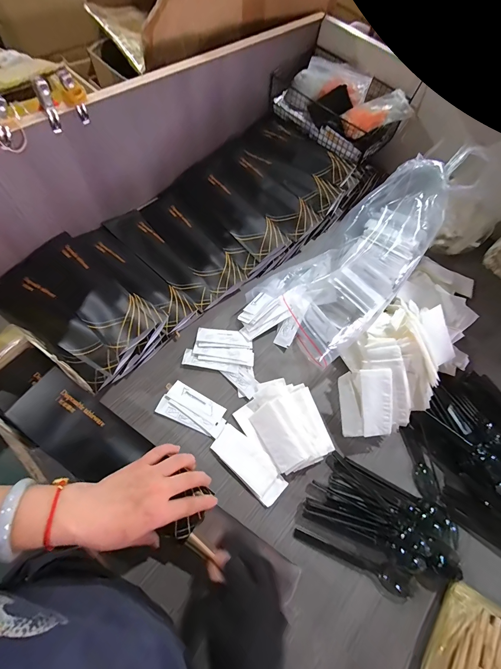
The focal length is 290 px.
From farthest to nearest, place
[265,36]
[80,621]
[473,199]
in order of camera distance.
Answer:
[473,199], [265,36], [80,621]

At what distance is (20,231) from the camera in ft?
1.59

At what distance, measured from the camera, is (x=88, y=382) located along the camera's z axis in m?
0.43

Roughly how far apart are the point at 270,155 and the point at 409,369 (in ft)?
1.73

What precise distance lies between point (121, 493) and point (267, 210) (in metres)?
0.54

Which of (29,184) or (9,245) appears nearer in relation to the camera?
(29,184)

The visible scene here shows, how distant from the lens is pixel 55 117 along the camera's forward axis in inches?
15.68

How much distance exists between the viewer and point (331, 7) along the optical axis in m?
0.66

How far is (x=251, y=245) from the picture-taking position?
1.794 ft

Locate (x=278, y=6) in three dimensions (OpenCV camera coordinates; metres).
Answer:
(0.059, -0.676, 0.595)

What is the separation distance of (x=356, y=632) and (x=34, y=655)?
0.36 metres

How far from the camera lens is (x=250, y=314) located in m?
0.51

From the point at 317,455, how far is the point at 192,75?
644 mm

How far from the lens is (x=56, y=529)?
0.27 metres

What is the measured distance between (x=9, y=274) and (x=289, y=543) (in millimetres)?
613

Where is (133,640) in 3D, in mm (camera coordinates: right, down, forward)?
(-94, 247, 234)

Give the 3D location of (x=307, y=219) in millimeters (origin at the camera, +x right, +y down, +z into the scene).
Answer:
(110, -223, 562)

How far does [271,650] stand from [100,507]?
235 mm

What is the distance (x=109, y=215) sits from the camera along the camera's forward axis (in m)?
0.57

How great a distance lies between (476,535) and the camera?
0.42m

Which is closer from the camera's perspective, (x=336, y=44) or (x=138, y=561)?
(x=138, y=561)

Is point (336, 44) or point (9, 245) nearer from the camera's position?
point (9, 245)

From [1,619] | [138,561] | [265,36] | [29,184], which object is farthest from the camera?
[265,36]
